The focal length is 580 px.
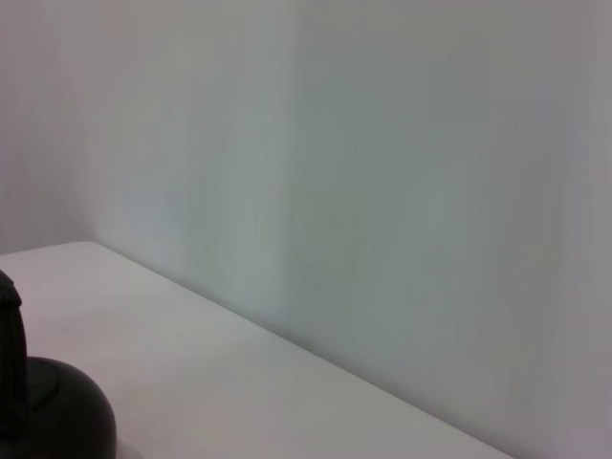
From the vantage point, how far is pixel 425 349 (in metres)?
0.459

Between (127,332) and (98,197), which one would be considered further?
(98,197)

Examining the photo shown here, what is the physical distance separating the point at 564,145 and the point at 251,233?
31.8 cm

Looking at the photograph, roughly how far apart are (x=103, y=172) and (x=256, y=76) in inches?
13.23

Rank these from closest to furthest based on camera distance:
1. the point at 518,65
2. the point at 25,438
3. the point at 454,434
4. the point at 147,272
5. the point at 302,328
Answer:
1. the point at 25,438
2. the point at 518,65
3. the point at 454,434
4. the point at 302,328
5. the point at 147,272

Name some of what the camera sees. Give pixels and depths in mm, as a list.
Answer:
- teapot (56, 411): 316 mm
- pale wall (382, 191): 455 mm

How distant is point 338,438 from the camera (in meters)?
0.428

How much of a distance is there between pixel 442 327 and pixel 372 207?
108 millimetres

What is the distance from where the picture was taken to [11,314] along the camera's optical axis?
0.299m

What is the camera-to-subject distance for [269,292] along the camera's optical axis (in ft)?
1.906

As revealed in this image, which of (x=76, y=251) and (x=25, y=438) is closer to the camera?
(x=25, y=438)

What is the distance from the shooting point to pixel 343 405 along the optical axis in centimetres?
46.7

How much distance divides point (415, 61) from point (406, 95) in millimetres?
24

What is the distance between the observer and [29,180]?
94.8cm

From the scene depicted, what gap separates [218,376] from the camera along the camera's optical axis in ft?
1.664

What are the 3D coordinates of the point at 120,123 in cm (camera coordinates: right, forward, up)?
(-23.4, 71.4, 13.1)

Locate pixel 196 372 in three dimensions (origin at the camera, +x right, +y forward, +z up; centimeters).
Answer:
(-10.2, 51.4, -12.5)

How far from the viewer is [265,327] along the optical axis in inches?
23.48
